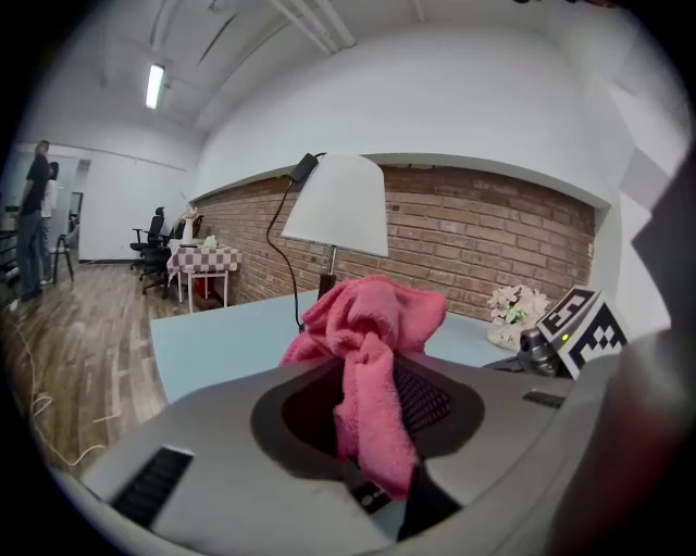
Between the cloth near (374, 349) and the spot at pixel (445, 323), the one that lies farther from the camera is the spot at pixel (445, 323).
Along the camera's viewing axis, the spot at pixel (472, 234) is 638 mm out.
The spot at pixel (338, 171) appears at a camera distance of 248 mm.
From the lens, the spot at pixel (460, 137) is about 505 mm away.
Comparing the spot at pixel (259, 173) and the spot at pixel (500, 329), the smaller distance from the camera belongs to the spot at pixel (500, 329).
